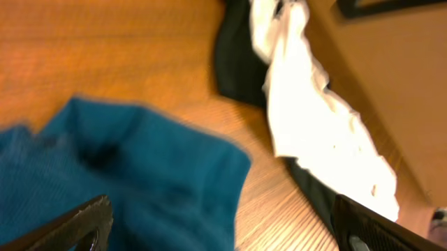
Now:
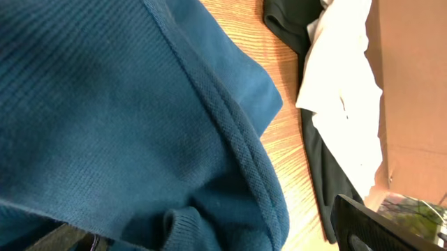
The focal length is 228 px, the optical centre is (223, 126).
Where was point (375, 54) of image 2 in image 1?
[348, 82]
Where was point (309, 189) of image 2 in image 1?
[322, 232]
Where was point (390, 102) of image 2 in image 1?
[387, 116]
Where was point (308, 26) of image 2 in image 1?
[262, 88]
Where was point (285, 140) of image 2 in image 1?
[273, 191]
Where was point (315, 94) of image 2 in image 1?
[287, 140]
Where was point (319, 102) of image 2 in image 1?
[295, 145]
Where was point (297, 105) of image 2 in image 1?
[275, 155]
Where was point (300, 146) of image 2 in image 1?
[295, 190]
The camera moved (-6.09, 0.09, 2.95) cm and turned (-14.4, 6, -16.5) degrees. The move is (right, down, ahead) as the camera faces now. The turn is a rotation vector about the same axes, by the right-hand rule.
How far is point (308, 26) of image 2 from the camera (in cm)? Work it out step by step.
In image 1: (262, 88)
Lens distortion: small
Without the rotation = (262, 88) rotated by (14.4, -6, 16.5) degrees = (258, 37)
Disparity in x = 258 - 308 = -50 px
Pixels from centre = 258 - 223 = 35 px
Depth = (focal length * move right - pixels from centre * move ahead) / disparity = (228 * (-6.09) - 35 * 2.95) / (-50) = (-1388.52 - 103.25) / (-50) = -1491.77 / (-50) = 29.8 cm
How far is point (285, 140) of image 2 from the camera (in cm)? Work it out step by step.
In image 1: (273, 191)
Lens distortion: small
Without the rotation = (273, 191) rotated by (14.4, -6, 16.5) degrees = (236, 140)
Disparity in x = 236 - 285 = -49 px
Pixels from centre = 236 - 223 = 13 px
Depth = (focal length * move right - pixels from centre * move ahead) / disparity = (228 * (-6.09) - 13 * 2.95) / (-49) = (-1388.52 - 38.35) / (-49) = -1426.87 / (-49) = 29.1 cm
